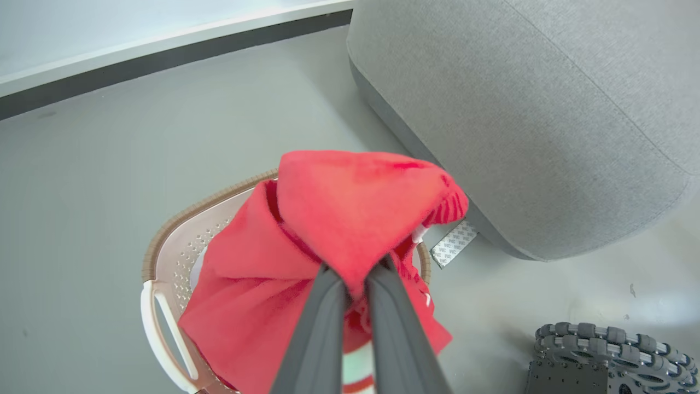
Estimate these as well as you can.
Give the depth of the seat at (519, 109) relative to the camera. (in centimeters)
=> 33.2
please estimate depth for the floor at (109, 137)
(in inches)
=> 18.3
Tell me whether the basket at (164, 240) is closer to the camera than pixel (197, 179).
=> Yes.
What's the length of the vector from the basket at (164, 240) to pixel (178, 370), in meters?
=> 0.133
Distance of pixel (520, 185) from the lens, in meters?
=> 0.375
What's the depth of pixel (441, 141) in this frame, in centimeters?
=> 44.8
